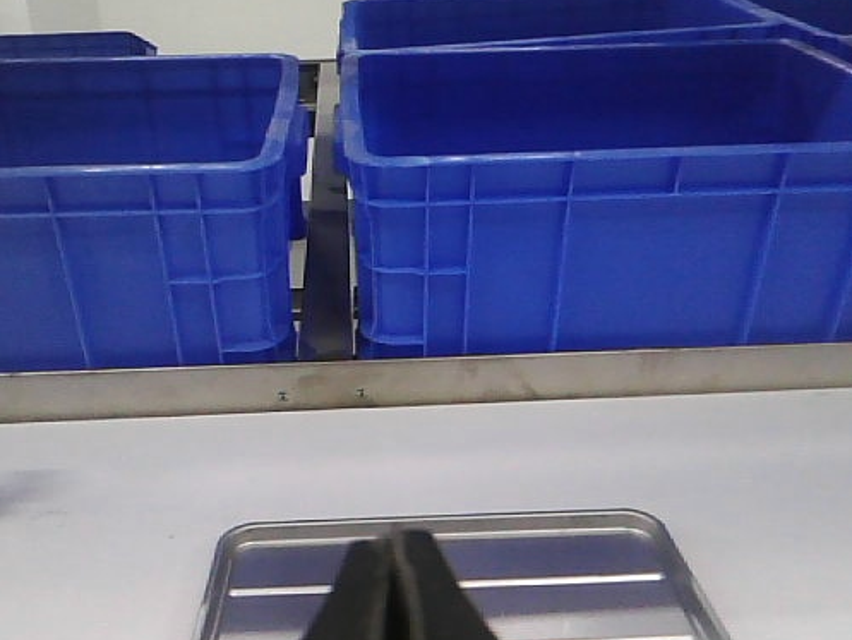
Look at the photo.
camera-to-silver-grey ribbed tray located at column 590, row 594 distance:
41 cm
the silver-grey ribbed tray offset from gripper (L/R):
right: 10 cm
